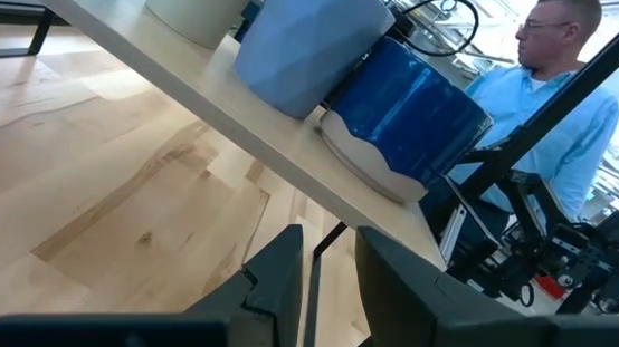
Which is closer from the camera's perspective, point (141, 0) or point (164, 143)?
point (141, 0)

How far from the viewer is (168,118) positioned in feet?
1.748

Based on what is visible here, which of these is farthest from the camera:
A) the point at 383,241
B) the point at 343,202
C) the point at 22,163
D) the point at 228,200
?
the point at 228,200

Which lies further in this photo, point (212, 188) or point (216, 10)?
point (212, 188)

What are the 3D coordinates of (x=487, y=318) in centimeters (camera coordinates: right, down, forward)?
(2.8, 2.3, 5.7)

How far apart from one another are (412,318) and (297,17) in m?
0.257

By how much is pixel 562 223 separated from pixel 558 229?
0.016 meters

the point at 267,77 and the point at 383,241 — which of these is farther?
the point at 267,77

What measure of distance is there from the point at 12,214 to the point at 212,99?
197mm

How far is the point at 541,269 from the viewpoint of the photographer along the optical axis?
0.831m

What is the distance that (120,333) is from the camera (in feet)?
0.112

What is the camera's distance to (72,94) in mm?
442

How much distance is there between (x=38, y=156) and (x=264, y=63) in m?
0.240

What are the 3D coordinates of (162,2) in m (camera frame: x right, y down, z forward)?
(-0.123, -0.143, 0.297)

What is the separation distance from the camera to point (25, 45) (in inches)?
17.76

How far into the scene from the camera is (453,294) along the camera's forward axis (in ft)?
0.215

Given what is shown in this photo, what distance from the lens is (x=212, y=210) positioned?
17.39 inches

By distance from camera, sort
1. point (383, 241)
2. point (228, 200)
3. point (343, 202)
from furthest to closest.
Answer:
point (228, 200) > point (343, 202) > point (383, 241)

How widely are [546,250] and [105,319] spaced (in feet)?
3.206

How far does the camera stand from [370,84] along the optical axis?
11.59 inches

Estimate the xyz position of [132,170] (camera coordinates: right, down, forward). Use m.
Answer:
(-0.202, -0.004, 0.406)

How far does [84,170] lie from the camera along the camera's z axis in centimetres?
36.0

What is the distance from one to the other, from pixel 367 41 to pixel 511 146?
1.835 ft
